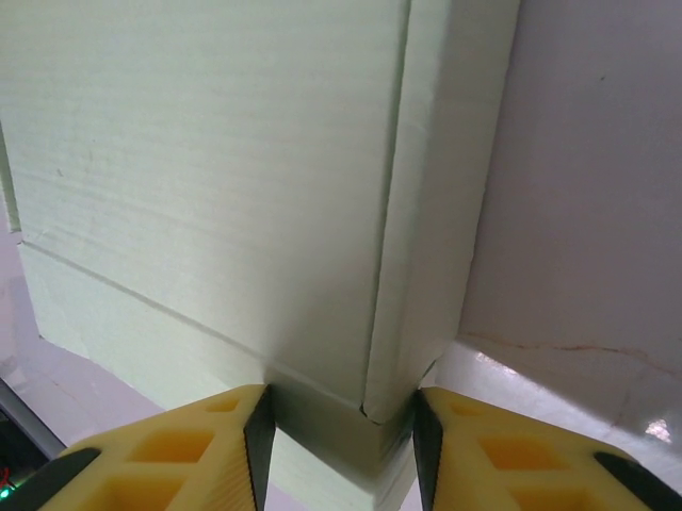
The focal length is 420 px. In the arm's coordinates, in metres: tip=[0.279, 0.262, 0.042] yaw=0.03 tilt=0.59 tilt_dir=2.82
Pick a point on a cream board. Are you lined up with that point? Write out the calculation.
Cream board: at (249, 178)
Going straight down, the gripper lands at: (344, 405)
Gap right in the image ≈ -0.018 m
Gap up in the image ≈ 0.051 m
Image right, in the arm's axes = (cos(yaw), sin(yaw)) = (cos(0.03), sin(0.03)) = (1.000, 0.030)
Image up, in the arm's axes = (-sin(yaw), cos(yaw)) = (-0.030, 1.000)
Move = gap right × image right + gap up × image up = -0.018 × (1.000, 0.030) + 0.051 × (-0.030, 1.000) = (-0.020, 0.050) m
Goal = tip + move = (0.279, 0.262) + (-0.020, 0.050) = (0.259, 0.312) m
Length of the move = √((-0.020)² + 0.050²) = 0.054 m
Lined up (within 0.02 m)? 0.054 ≥ 0.02, so no
